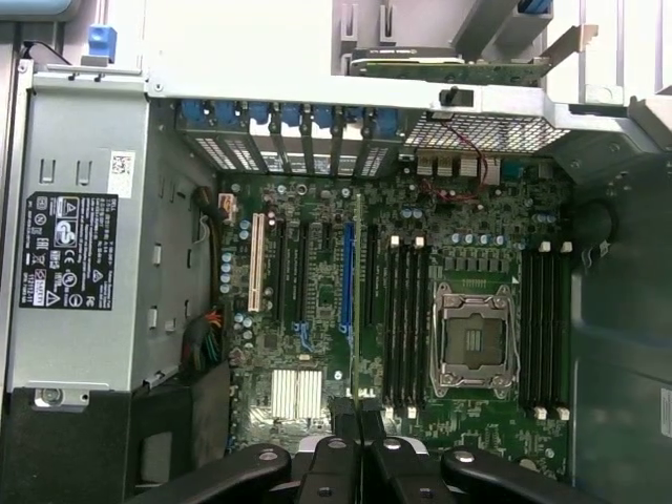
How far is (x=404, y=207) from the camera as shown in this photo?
0.38 meters

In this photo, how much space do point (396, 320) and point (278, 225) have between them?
5.34 inches

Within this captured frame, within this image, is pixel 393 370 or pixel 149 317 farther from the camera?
pixel 393 370

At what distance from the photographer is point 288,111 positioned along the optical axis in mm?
255

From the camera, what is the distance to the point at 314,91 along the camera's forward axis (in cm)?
23.0

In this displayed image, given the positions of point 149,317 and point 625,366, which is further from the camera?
point 625,366

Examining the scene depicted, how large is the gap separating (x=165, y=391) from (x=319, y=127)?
0.19m

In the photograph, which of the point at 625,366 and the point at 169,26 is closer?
the point at 625,366

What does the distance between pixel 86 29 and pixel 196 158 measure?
21.3 cm

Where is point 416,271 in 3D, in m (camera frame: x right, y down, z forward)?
(0.074, 0.013, 0.375)

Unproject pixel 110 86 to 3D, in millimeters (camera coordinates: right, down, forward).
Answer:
(-124, -94, 227)

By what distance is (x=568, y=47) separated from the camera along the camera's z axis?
29.7 cm

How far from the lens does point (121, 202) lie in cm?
22.8

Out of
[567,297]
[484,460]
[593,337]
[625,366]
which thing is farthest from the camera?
[567,297]

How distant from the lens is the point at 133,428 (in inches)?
8.81

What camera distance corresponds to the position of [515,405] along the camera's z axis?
37.3cm

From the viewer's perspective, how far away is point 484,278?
1.240ft

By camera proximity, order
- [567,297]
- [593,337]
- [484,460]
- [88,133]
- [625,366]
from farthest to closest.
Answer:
1. [567,297]
2. [593,337]
3. [625,366]
4. [88,133]
5. [484,460]

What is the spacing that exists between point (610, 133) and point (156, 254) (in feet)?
0.96

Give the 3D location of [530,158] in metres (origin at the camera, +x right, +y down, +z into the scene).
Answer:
(0.170, -0.086, 0.356)

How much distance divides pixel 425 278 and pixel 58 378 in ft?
0.92

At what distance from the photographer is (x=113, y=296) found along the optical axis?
22.6cm

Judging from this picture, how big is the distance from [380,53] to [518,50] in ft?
0.56
